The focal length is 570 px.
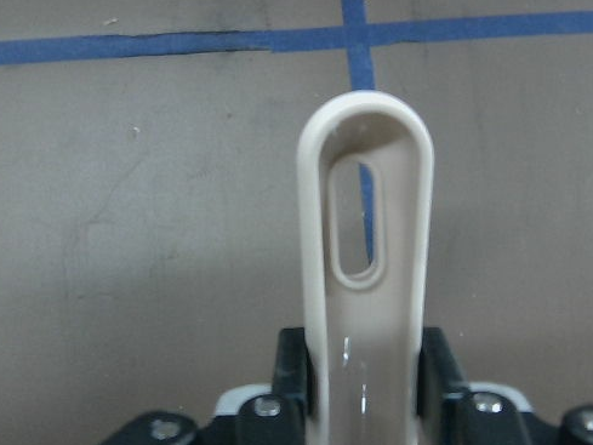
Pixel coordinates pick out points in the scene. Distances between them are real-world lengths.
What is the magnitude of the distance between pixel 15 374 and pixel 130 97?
121 mm

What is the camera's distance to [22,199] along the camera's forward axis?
23.7 cm

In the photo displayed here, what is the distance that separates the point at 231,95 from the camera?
0.241m

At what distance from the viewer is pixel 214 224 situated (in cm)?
23.8

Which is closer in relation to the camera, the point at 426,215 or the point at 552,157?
the point at 426,215

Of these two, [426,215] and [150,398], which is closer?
[426,215]

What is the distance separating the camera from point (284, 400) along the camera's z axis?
0.114 meters

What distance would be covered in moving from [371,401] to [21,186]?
0.553 feet

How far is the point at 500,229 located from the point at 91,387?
18.1cm

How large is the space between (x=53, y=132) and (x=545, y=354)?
0.742ft

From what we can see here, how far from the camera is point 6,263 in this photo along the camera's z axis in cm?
23.5

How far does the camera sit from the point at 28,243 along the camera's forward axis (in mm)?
236

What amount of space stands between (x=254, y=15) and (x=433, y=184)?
0.348ft

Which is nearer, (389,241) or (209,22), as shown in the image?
(389,241)

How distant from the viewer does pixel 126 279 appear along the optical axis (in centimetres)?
23.6

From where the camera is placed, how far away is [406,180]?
13.6 cm

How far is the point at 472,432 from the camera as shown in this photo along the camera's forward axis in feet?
0.328

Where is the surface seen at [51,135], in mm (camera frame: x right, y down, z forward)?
(-101, -36, 239)

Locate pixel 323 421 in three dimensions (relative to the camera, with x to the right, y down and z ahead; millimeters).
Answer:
(7, 52, 150)

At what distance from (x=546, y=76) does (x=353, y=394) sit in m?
0.170

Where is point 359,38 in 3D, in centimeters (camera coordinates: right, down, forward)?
(2.7, -8.0, 24.4)
